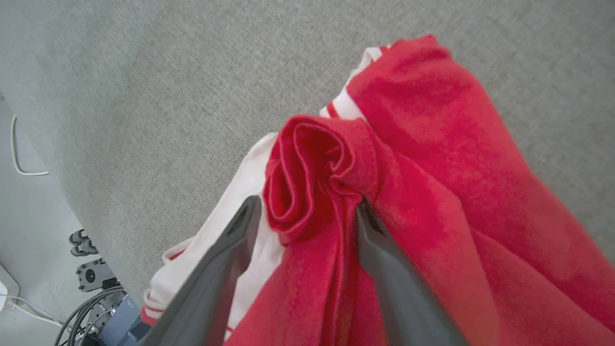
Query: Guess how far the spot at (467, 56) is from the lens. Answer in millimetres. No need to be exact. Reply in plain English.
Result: About 107 millimetres from the camera.
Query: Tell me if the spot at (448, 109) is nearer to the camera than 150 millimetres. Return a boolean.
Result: True
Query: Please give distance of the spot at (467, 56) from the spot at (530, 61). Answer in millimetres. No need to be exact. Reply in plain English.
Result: About 27 millimetres apart.
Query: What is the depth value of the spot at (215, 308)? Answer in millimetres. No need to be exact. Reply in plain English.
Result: That's 62 millimetres.
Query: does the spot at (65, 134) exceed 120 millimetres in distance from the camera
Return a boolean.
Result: True
